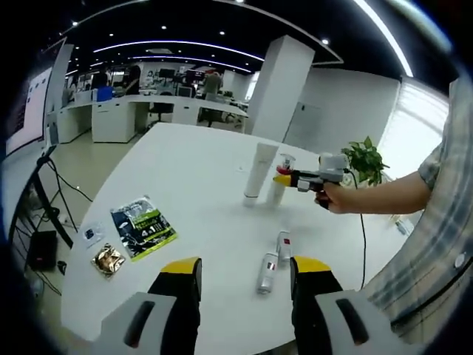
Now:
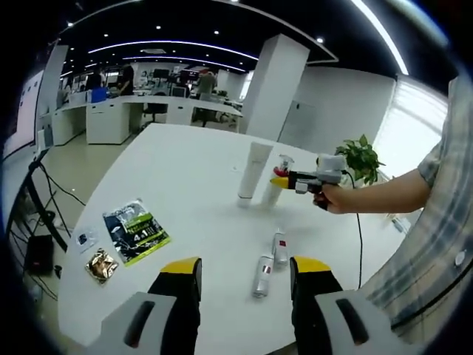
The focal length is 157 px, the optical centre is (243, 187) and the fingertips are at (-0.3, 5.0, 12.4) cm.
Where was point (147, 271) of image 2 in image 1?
[153, 267]
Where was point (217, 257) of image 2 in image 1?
[221, 255]
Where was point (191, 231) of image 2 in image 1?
[197, 228]
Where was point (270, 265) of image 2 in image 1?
[274, 262]
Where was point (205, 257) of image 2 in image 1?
[205, 257]
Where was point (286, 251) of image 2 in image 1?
[290, 250]
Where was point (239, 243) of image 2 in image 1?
[244, 241]
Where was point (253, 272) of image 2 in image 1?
[257, 270]
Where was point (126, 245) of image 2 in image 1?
[134, 240]
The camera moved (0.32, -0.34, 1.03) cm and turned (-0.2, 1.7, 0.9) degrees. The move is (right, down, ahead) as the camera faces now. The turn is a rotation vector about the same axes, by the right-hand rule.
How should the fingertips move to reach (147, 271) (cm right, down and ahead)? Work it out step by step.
Match in image 1: (153, 267)
Lens distortion: too large to triangulate
Depth ≈ 21.0 cm
Right of the camera ≈ -17.2 cm
Down from the camera ≈ 15.0 cm
Offset = (right, down, depth) − fingertips = (-17.2, 15.0, 21.0) − (-0.3, 5.0, 12.4) = (-16.9, 10.0, 8.6) cm
Is that point where the fingertips would close? no
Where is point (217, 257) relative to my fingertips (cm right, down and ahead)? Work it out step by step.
Match in image 1: (221, 255)
Lens distortion: small
Corrected for the turn = (221, 255) rotated by (0.2, -1.7, -0.9) degrees = (217, 255)
Parallax in y = 255 − 257 = -2 px, too small to triangulate
Depth ≈ 28.9 cm
Right of the camera ≈ -5.2 cm
Down from the camera ≈ 13.9 cm
Offset = (right, down, depth) − fingertips = (-5.2, 13.9, 28.9) − (-0.3, 5.0, 12.4) = (-4.9, 8.9, 16.5) cm
Is that point where the fingertips would close? no
